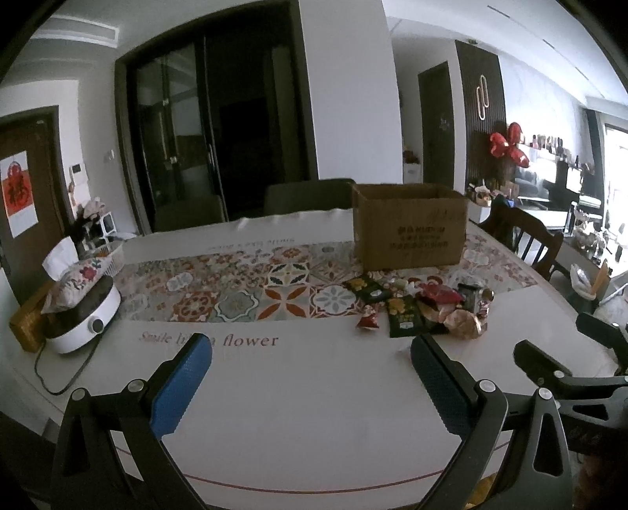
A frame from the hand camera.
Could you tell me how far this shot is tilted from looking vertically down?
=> 63 degrees.
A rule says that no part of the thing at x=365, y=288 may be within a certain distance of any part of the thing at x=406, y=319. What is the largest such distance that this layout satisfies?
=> 13 mm.
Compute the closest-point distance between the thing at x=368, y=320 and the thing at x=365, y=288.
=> 8 mm.
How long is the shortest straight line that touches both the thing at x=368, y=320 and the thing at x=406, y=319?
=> 20 mm.
